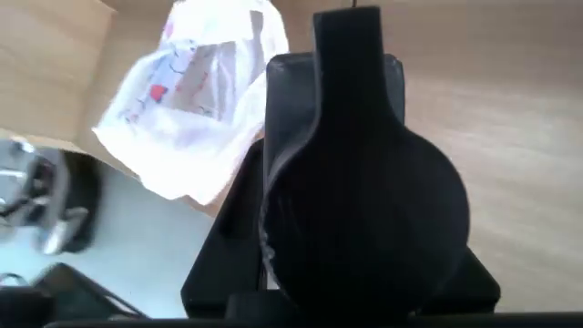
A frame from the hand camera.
For this image, determine the depth of point (471, 96).
13.0 in

Point (142, 18) vs point (434, 46): is the first one farther from the camera?
yes

Compute the depth of point (420, 58) in camera coordinates.
14.3 in

How far into the scene is point (400, 51), counting from the camera?
14.9 in

How far off is point (420, 58) from point (434, 46)?
0.8 in

What's the distance from my viewpoint to point (565, 125)?
11.3 in

